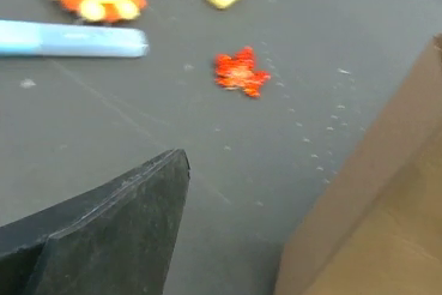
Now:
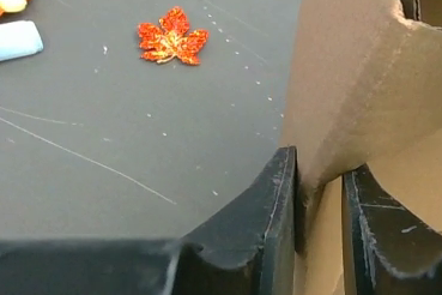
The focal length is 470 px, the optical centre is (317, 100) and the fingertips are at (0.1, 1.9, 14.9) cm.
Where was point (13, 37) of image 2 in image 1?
[125, 40]
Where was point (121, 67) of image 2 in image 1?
[199, 85]
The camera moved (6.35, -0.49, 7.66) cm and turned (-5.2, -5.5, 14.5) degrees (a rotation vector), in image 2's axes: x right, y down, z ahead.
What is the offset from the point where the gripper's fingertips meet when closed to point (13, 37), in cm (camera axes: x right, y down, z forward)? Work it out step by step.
Same point in image 1: (125, 40)
Lens distortion: small
With the camera's turn undone = (125, 40) rotated by (5.2, 5.5, -14.5) degrees = (160, 43)
Parallax in x = 160 - 13 = 147 px
Pixels from centre = 160 - 317 = -157 px
Depth = (focal length * move right - pixels from centre * move ahead) / parallax = (470 * 6.35 - (-157) * 7.66) / 147 = (2984.5 - (-1202.62)) / 147 = 4187.12 / 147 = 28.5 cm
Right of the camera: about -18.7 cm
Down from the camera: about -3.8 cm
From the fingertips = (right, down, depth) - fingertips = (-18.7, -3.8, 28.5) - (0.1, 1.9, 14.9) = (-18.8, -5.7, 13.6) cm
Between the fingers? no
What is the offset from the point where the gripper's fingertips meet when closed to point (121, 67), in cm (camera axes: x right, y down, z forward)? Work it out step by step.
Same point in image 1: (199, 85)
Lens distortion: small
With the camera's turn undone = (199, 85) rotated by (5.2, 5.5, -14.5) degrees = (240, 67)
Parallax in x = 240 - 121 = 119 px
Pixels from centre = 240 - 317 = -77 px
Depth = (focal length * move right - pixels from centre * move ahead) / parallax = (470 * 6.35 - (-77) * 7.66) / 119 = (2984.5 - (-589.82)) / 119 = 3574.32 / 119 = 30.0 cm
Right of the camera = (x - centre x) * depth / focal length = (121 - 317) * 30.0 / 470 = -12.5 cm
Down from the camera = (y - centre y) * depth / focal length = (67 - 100) * 30.0 / 470 = -2.1 cm
From the fingertips = (right, down, depth) - fingertips = (-12.5, -2.1, 30.0) - (0.1, 1.9, 14.9) = (-12.6, -4.0, 15.1) cm
Between the fingers? no
